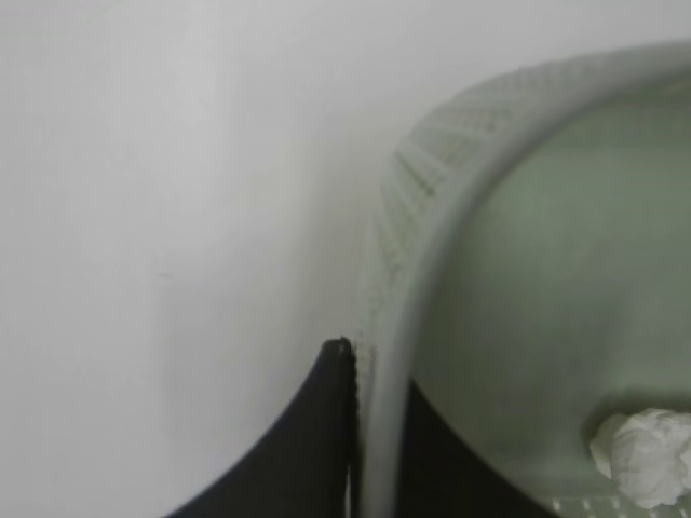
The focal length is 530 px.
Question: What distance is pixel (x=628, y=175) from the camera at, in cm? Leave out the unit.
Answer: 16

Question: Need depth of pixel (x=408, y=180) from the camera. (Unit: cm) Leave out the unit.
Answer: 18

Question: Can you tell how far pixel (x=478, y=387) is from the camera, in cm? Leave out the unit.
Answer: 18

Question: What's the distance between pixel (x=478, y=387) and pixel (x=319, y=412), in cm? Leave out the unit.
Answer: 11

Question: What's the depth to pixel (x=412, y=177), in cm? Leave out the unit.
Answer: 17

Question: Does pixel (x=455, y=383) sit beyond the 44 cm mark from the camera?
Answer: No.

